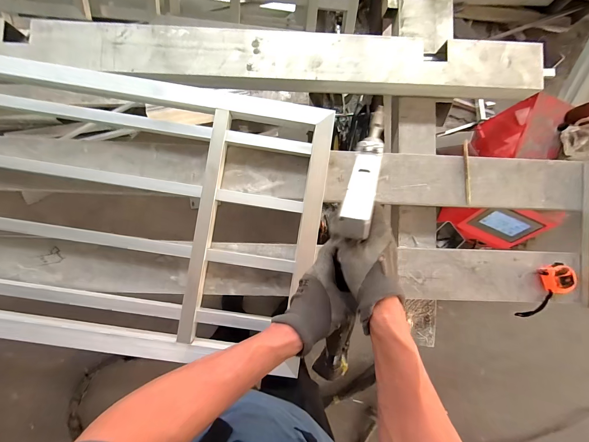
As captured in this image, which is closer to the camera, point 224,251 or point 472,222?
point 224,251

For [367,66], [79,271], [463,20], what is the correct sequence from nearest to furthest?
[79,271], [367,66], [463,20]

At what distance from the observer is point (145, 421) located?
26.4 cm

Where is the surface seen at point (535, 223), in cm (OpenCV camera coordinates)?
(93.7, 0.9, 109.5)

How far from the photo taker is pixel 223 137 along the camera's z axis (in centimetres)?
61.2

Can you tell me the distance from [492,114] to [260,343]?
1659 millimetres

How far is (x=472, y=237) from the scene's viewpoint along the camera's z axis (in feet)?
4.179

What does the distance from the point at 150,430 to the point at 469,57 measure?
3.140 ft

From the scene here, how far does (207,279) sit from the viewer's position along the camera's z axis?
617 mm

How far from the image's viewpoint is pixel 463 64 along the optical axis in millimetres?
698

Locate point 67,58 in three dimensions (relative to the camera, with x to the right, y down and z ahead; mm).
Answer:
(-546, -389, 637)

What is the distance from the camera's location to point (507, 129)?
132.7 cm

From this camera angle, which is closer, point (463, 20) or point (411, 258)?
point (411, 258)

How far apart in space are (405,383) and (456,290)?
0.461 metres

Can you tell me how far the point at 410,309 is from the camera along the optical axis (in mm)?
715

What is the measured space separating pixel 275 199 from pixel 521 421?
1.708 metres

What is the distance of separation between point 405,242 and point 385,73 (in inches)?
16.87

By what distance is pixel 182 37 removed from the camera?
647 millimetres

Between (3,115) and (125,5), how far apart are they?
90.0 centimetres

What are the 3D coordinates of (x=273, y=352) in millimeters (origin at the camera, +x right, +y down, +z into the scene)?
(-25, 158, 327)

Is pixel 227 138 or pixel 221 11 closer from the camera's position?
pixel 227 138

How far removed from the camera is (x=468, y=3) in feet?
5.151

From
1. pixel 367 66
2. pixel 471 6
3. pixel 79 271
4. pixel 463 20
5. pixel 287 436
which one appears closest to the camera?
pixel 287 436
